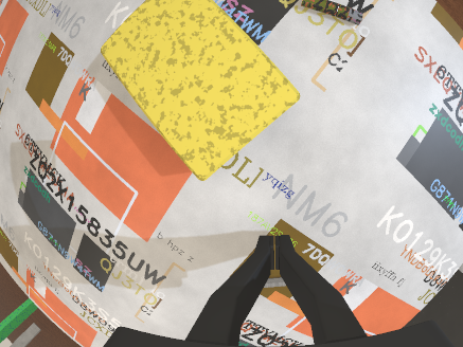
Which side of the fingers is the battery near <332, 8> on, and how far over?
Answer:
4.0 centimeters to the right, roughly.
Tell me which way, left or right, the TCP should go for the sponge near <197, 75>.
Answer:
Left, that's it.
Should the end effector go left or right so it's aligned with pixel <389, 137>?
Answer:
Looks like right.
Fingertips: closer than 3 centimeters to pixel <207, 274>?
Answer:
no
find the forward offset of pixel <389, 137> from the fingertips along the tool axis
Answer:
Approximately 1.4 centimeters.
